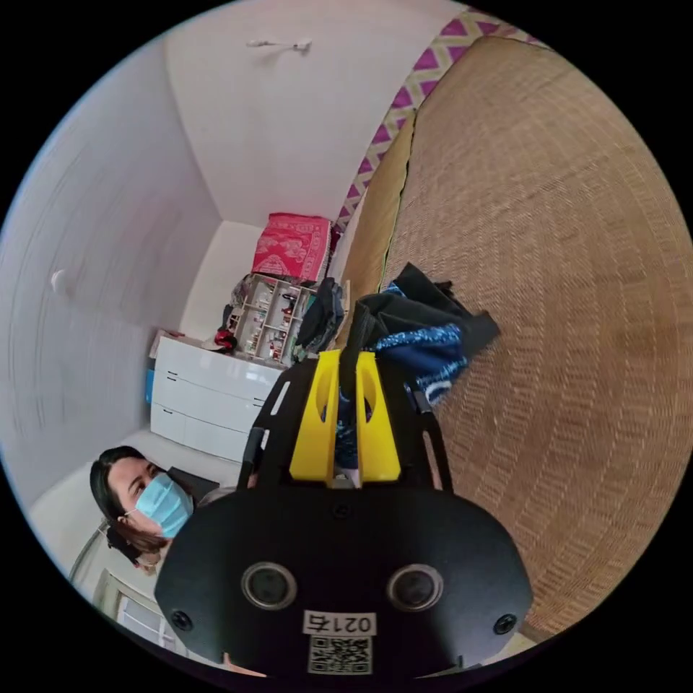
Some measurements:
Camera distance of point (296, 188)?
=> About 2.45m.
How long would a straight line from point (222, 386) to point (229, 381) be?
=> I get 0.15m.
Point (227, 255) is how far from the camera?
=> It's roughly 3.54m from the lens.
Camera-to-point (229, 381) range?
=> Roughly 2.88m.
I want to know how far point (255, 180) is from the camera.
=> Somewhere near 2.29m.
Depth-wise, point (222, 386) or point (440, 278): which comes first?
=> Point (440, 278).
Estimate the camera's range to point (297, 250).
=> 3.21m or so.
